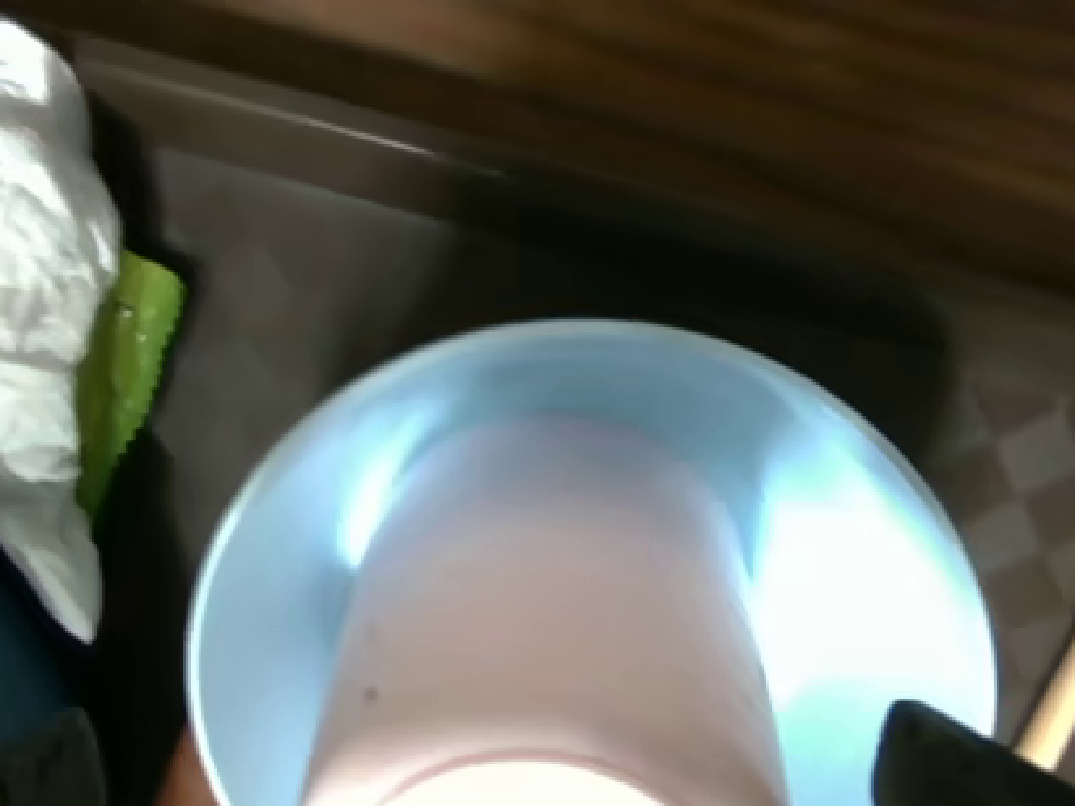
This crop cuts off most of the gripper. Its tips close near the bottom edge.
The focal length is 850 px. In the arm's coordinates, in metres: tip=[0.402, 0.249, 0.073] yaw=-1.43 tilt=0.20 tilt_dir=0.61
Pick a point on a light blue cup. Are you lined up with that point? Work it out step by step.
Light blue cup: pixel (869, 616)
Going straight down, the gripper lands at: (466, 778)
Gap right in the picture ≈ 0.057 m
Gap up in the picture ≈ 0.003 m
Picture right, in the arm's axes = (cos(yaw), sin(yaw)) = (cos(-1.43), sin(-1.43)) = (0.140, -0.990)
Picture up, in the arm's axes = (-sin(yaw), cos(yaw)) = (0.990, 0.140)
Move = gap right × picture right + gap up × picture up = 0.057 × (0.140, -0.990) + 0.003 × (0.990, 0.140) = (0.011, -0.056) m
Target = tip + move = (0.402, 0.249) + (0.011, -0.056) = (0.413, 0.193) m
Distance to move = √(0.011² + (-0.056)²) = 0.057 m
Lined up (within 0.02 m)? 0.057 ≥ 0.02, so no
